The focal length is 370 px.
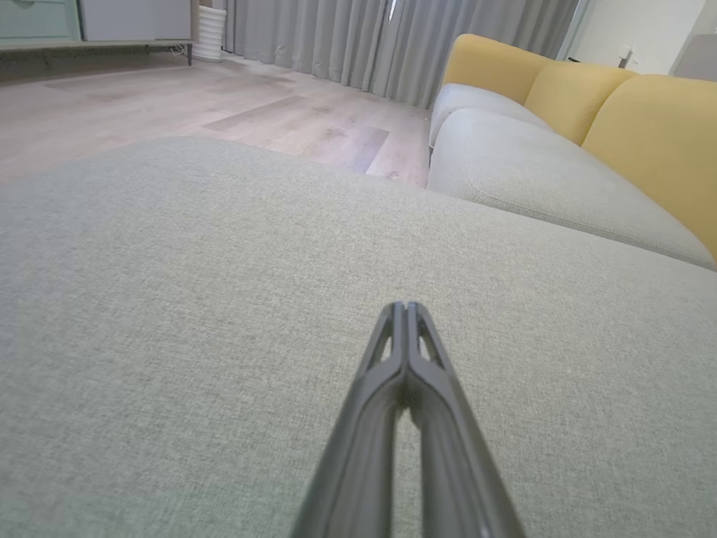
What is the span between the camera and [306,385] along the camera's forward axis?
18.4cm

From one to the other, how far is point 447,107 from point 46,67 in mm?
1974

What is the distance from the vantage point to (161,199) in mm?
310

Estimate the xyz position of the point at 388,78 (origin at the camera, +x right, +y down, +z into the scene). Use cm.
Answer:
(27.8, -175.6, 340.2)

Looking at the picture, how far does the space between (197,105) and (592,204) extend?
186.4 centimetres

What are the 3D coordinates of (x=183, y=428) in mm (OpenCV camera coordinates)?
(-75, 69, 162)

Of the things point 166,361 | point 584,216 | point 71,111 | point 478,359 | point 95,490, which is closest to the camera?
point 95,490

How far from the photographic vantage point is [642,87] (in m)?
1.165

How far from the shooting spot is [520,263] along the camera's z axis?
12.32 inches

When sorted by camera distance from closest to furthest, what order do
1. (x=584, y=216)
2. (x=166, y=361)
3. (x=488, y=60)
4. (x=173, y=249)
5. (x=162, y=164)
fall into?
1. (x=166, y=361)
2. (x=173, y=249)
3. (x=162, y=164)
4. (x=584, y=216)
5. (x=488, y=60)

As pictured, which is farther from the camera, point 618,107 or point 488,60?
point 488,60

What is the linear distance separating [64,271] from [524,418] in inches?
10.76

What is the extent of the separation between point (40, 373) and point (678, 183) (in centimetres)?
120.4

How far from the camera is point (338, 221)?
0.319 metres

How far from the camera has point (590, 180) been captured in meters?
0.752

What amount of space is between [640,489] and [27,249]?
37.4 cm

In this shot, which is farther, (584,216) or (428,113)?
(428,113)

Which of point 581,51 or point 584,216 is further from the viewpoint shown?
point 581,51

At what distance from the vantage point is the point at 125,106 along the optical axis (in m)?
1.660

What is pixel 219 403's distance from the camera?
172 millimetres

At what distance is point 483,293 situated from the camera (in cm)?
26.5

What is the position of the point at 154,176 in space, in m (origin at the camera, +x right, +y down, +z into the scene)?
(-0.179, -0.081, 0.345)

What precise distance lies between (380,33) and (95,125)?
2645mm
